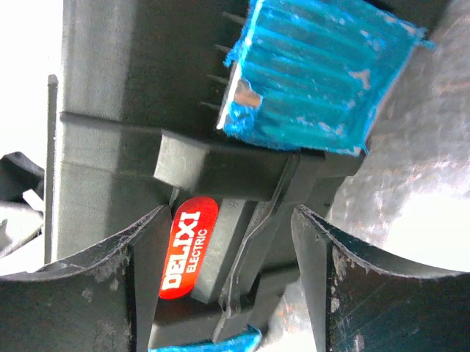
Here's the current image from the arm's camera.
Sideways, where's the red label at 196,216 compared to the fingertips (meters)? left by 0.018
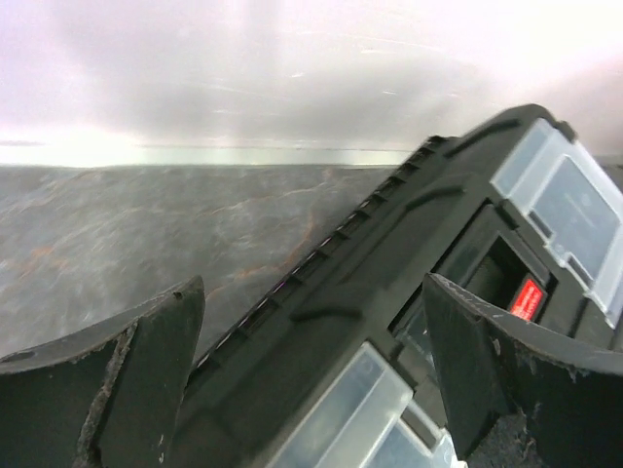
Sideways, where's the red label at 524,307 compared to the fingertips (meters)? right by 0.135
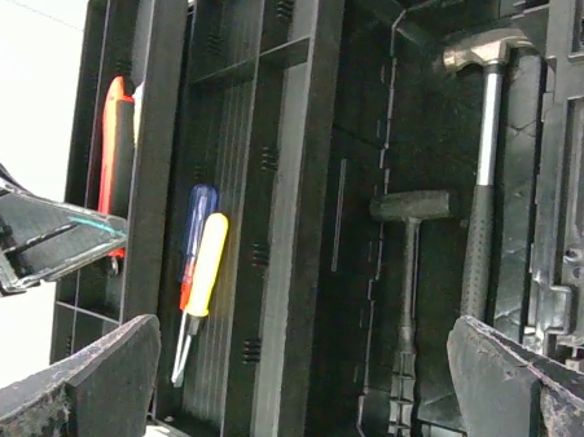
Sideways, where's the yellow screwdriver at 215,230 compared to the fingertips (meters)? left by 0.069
